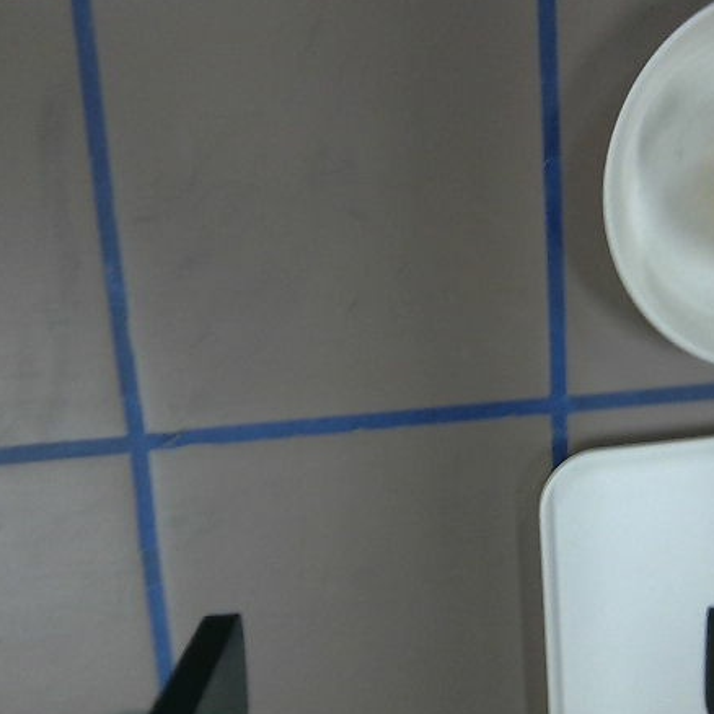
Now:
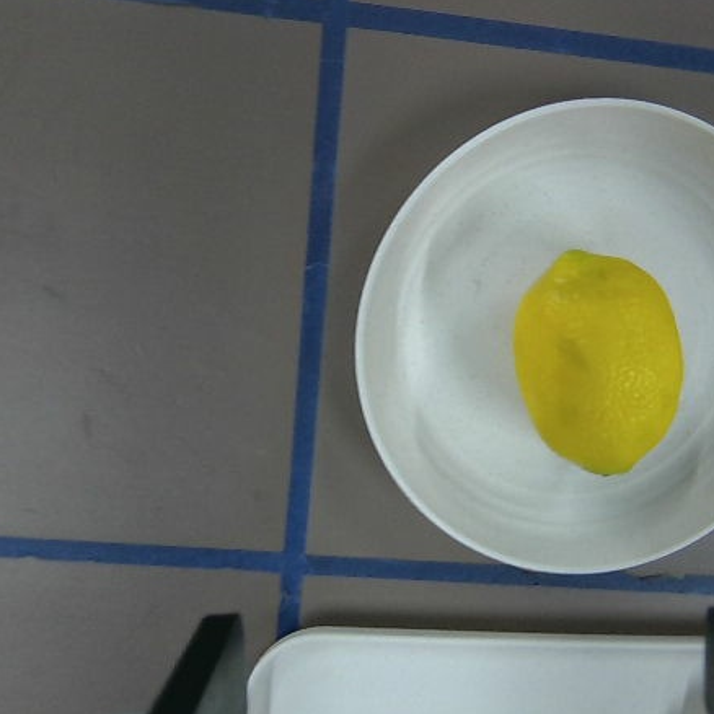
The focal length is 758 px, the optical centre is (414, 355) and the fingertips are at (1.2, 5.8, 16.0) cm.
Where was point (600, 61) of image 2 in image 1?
out of view
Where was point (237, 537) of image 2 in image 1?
[514, 389]
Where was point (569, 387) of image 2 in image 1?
out of view
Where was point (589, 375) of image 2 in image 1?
out of view
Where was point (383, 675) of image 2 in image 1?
[640, 484]
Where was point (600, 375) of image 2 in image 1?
out of view
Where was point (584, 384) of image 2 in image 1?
out of view
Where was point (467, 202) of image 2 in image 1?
[665, 87]
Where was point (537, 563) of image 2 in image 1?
out of view
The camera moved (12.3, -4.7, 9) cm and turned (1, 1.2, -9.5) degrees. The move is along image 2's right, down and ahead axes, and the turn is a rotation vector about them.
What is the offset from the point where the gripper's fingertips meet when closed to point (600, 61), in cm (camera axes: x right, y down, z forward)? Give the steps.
In image 1: out of view, so can't triangulate
Depth ≈ 31.8 cm
Right of the camera = (x - centre x) · depth / focal length = (600 - 414) · 31.8 / 758 = 7.8 cm
Down from the camera = (y - centre y) · depth / focal length = (61 - 355) · 31.8 / 758 = -12.3 cm
Offset = (right, down, depth) - fingertips = (7.8, -12.3, 31.8) - (1.2, 5.8, 16.0) = (6.6, -18.1, 15.8) cm
If I closed now, would that point be between the fingertips? no
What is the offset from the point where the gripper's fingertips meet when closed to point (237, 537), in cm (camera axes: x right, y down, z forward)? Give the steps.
In image 1: (514, 389)
Lens distortion: small
Corrected for the turn = (514, 389) rotated by (-1, -1.2, 9.5) degrees = (490, 417)
Parallax in x = 490 - 237 = 253 px
Pixels from centre = 490 - 414 = 76 px
Depth = (focal length · move right - pixels from centre · move ahead) / parallax = (758 · 12.3 - 76 · 9) / 253 = (9323.4 - 684) / 253 = 8639.4 / 253 = 34.1 cm
Right of the camera = (x - centre x) · depth / focal length = (237 - 414) · 34.1 / 758 = -8.0 cm
Down from the camera = (y - centre y) · depth / focal length = (537 - 355) · 34.1 / 758 = 8.2 cm
Offset = (right, down, depth) - fingertips = (-8.0, 8.2, 34.1) - (1.2, 5.8, 16.0) = (-9.2, 2.4, 18.1) cm
If I closed now, would that point be between the fingertips? no
